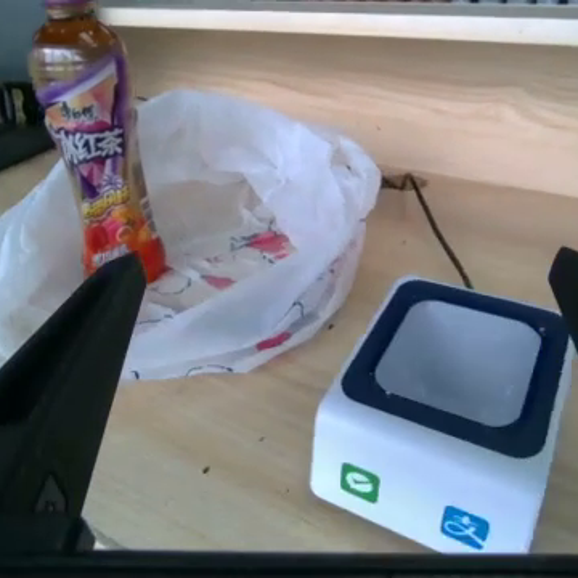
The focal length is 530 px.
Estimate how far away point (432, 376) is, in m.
0.230
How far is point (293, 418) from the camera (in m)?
0.307
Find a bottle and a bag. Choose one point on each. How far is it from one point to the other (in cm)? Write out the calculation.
Bottle: pixel (77, 56), depth ≈ 32.6 cm
Bag: pixel (262, 185), depth ≈ 50.5 cm
Difference across the image ≈ 10.8 cm
Depth difference = 50.5 - 32.6 = 17.9 cm
Distance = √(difference across the image² + depth difference²) = √(10.8² + 17.9²) = 20.9 cm
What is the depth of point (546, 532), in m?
0.244
